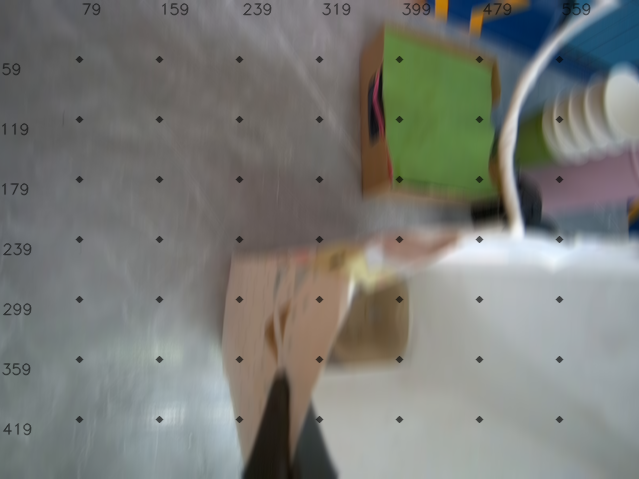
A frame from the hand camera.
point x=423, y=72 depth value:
39.0cm
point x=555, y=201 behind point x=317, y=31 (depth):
11.6cm
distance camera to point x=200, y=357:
28.5cm
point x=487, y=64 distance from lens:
44.4cm
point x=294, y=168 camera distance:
35.1cm
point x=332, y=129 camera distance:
37.9cm
